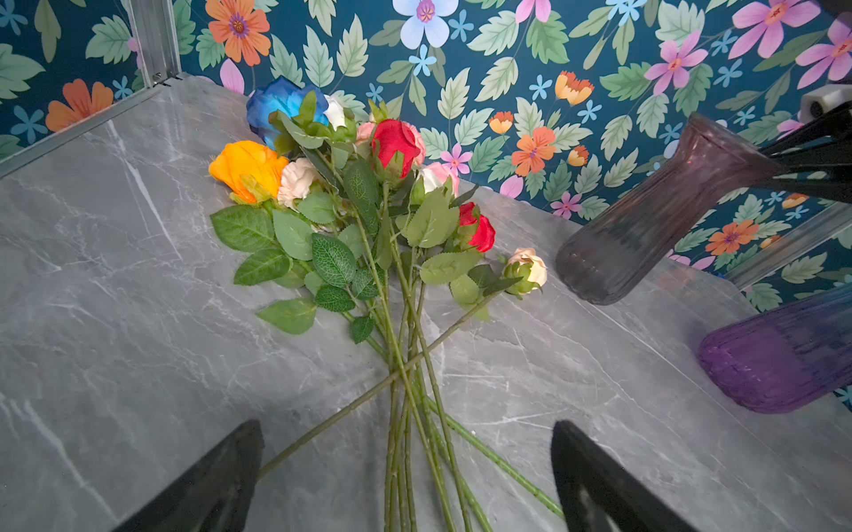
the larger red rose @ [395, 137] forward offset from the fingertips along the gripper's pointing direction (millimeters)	263
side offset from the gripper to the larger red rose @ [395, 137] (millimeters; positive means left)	+17
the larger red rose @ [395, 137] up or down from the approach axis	up
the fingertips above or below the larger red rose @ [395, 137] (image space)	below
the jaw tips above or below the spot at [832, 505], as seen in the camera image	above
